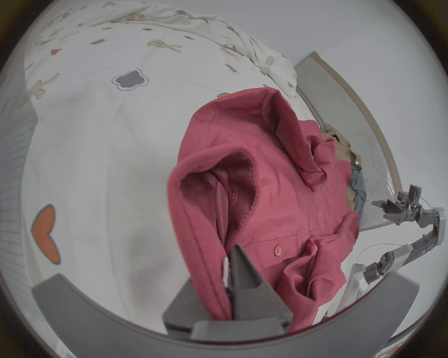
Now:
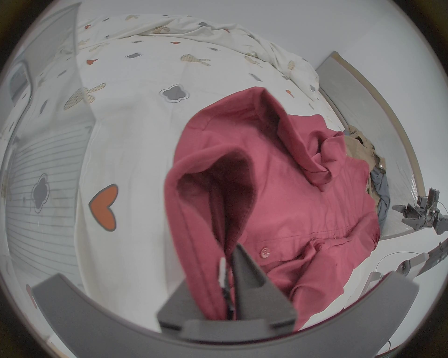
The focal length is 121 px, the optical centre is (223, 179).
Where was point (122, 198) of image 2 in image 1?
moved
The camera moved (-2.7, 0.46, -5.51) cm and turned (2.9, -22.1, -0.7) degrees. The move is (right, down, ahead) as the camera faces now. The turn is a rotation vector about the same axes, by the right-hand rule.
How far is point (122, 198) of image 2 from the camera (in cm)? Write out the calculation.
Match in image 1: it moved, so can't triangulate
Depth: about 8.9 cm
